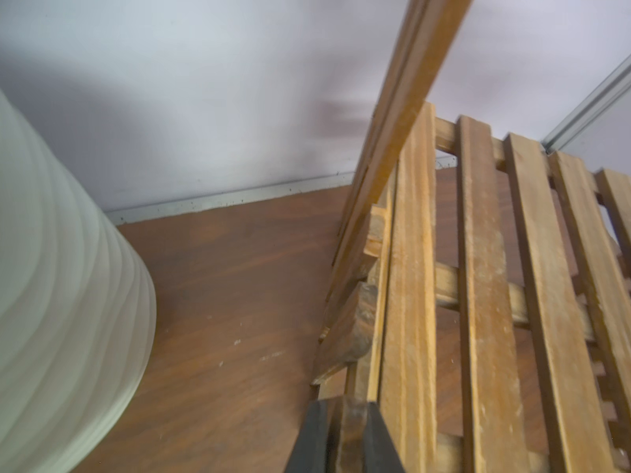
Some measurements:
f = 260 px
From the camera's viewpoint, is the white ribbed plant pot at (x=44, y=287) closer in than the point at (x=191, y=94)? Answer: yes
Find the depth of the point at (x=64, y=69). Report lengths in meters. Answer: 0.191 meters
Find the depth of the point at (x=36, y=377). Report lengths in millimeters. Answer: 108 millimeters
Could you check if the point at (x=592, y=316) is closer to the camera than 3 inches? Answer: no
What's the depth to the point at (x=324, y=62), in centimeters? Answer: 24.0 centimeters
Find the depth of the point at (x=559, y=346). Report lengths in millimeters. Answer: 103 millimeters
